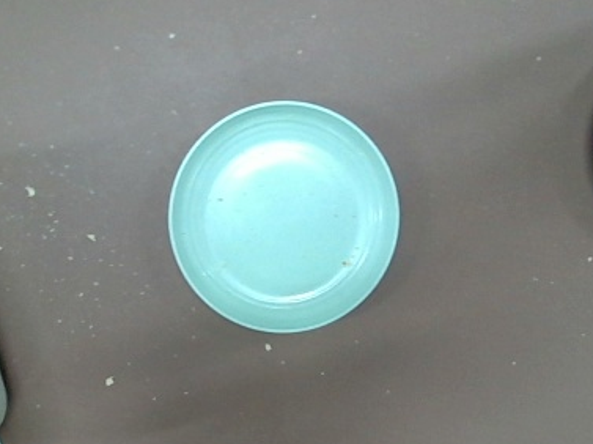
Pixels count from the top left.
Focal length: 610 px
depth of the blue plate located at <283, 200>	54 cm
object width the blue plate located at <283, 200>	20 cm
